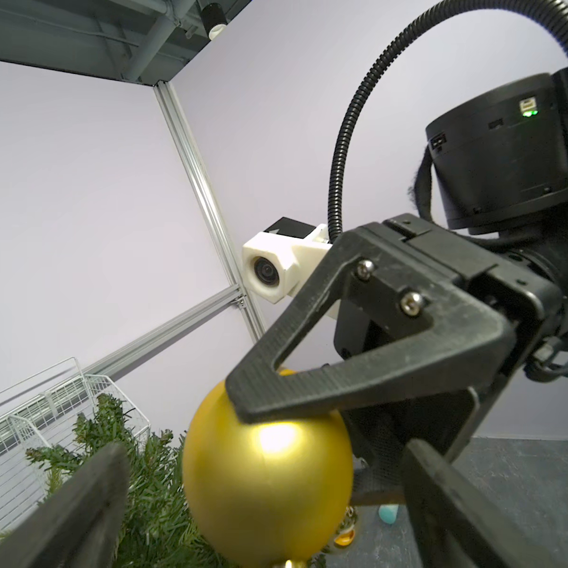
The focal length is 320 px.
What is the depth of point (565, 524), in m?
0.419
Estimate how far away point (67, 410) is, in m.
0.524
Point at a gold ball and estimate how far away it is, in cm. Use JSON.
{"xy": [265, 476], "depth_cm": 9.2}
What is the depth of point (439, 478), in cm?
7.8
